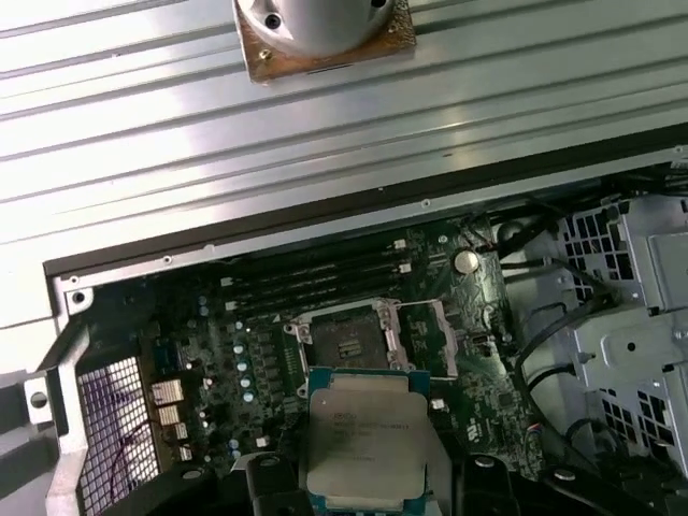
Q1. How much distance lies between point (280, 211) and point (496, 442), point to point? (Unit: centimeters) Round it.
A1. 28 centimeters

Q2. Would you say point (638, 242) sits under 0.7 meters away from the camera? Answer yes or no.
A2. yes

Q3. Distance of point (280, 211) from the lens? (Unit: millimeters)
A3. 220 millimeters

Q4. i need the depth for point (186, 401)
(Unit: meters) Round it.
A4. 0.35 meters

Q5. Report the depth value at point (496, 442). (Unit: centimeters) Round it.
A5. 36 centimeters

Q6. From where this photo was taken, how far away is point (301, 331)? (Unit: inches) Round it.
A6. 14 inches

